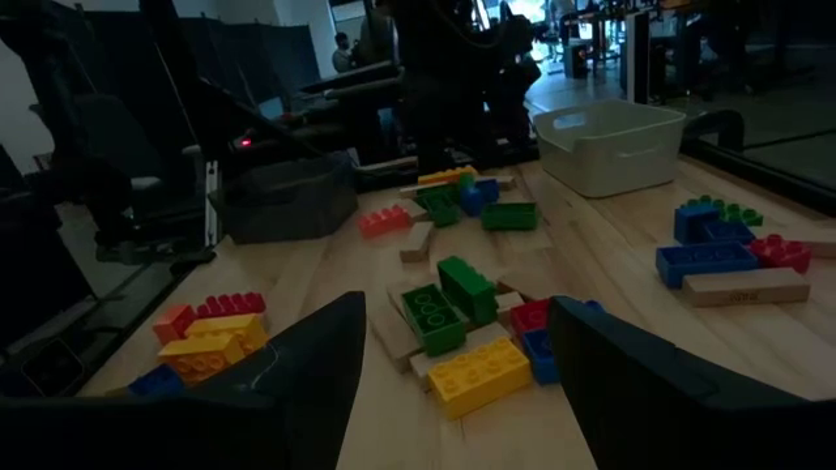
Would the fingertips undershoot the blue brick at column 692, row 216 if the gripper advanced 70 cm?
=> no
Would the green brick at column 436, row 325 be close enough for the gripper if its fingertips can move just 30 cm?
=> yes
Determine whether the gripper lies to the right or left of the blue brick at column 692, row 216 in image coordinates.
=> left
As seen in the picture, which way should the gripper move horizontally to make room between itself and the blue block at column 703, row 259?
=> left
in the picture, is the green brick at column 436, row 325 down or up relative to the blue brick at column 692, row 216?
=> down
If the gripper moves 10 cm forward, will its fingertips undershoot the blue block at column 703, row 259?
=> yes
